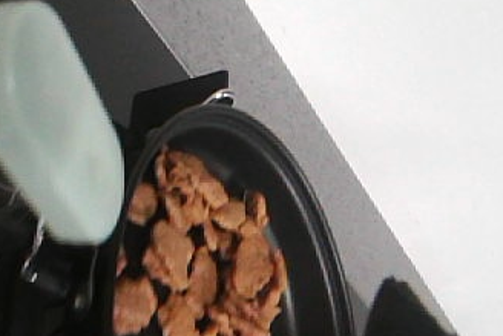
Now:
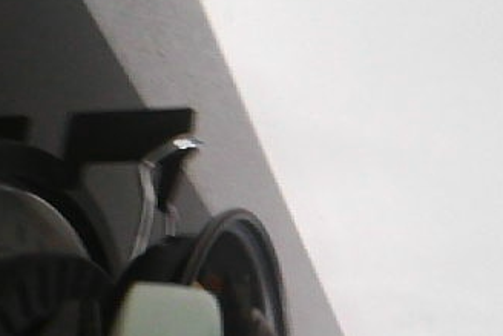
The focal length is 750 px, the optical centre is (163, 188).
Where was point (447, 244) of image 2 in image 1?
out of view
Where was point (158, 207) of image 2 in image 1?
moved
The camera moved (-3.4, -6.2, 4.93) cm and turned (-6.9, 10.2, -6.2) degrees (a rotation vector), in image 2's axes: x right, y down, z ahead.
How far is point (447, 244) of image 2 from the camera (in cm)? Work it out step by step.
Match in image 1: out of view, so can't triangulate
Depth by eye ≈ 62.2 cm
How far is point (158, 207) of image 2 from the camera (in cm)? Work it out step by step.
Match in image 1: it moved, so can't triangulate
Depth by eye ≈ 24.5 cm
